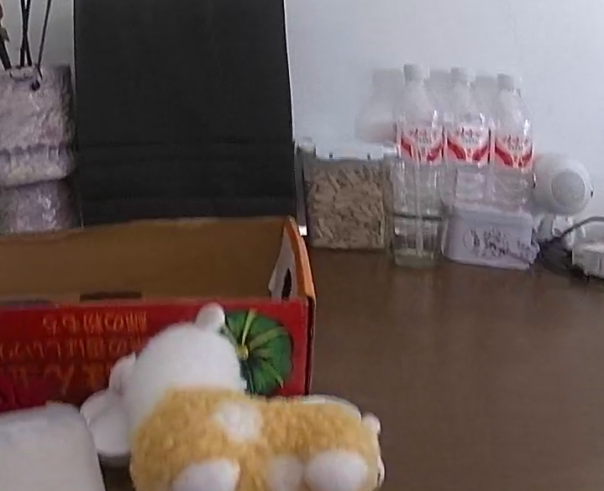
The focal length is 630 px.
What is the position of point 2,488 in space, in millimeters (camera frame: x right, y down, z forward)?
(-115, 91, 207)

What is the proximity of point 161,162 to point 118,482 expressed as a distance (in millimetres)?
494

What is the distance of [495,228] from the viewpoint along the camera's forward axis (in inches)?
27.67

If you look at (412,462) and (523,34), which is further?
(523,34)

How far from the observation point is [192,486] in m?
0.21

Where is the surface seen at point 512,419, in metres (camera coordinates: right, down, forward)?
(0.131, 0.097, 0.355)

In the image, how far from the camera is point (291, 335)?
33.3cm

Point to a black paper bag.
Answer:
(186, 101)

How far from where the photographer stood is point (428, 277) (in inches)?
25.32

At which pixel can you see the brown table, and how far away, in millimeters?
(547,438), 336 millimeters

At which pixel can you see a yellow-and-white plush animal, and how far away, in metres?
(253, 455), 0.229 metres

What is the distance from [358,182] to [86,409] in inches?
19.05

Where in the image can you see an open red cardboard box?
(51, 336)

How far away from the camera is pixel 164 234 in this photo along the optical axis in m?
0.54

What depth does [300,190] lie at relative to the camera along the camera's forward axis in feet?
2.42

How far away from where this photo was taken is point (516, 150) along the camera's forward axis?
2.533 ft

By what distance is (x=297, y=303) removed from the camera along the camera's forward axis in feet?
1.08

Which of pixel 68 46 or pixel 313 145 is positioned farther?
pixel 68 46

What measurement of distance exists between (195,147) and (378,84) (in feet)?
0.85

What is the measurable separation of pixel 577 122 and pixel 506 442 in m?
0.62

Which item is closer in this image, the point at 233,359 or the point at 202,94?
the point at 233,359
